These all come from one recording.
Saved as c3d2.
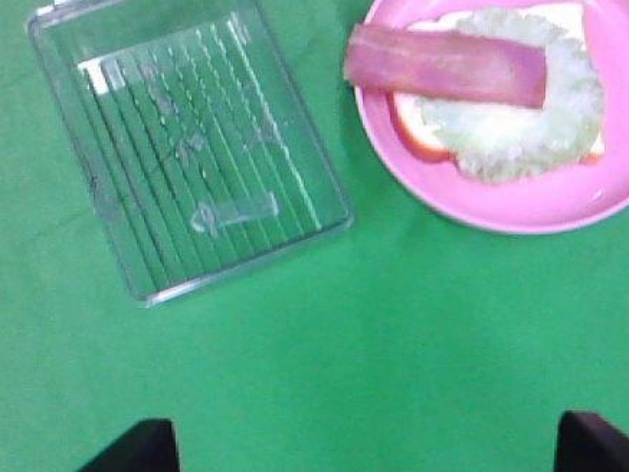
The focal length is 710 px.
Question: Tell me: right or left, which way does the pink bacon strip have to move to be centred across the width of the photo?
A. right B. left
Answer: B.

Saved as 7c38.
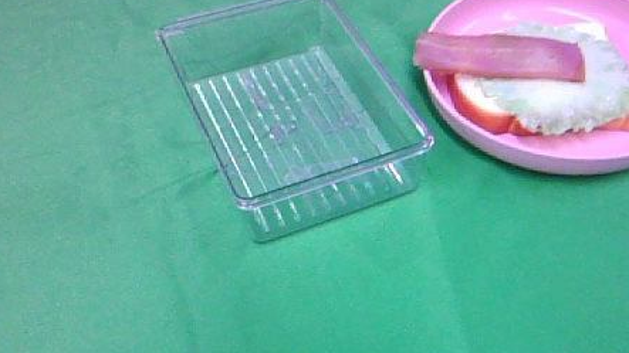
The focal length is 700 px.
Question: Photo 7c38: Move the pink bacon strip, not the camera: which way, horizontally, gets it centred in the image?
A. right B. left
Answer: B.

